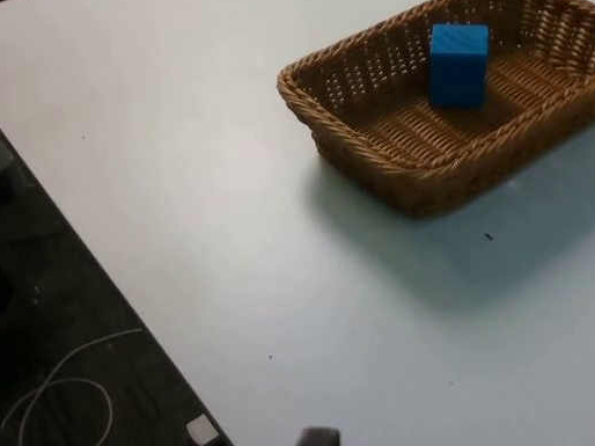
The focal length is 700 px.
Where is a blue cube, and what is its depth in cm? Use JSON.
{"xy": [458, 46], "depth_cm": 61.2}
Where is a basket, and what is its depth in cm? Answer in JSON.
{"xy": [565, 52], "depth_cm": 67.8}
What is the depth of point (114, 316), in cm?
147.3
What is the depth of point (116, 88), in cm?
69.6
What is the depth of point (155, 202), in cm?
58.4
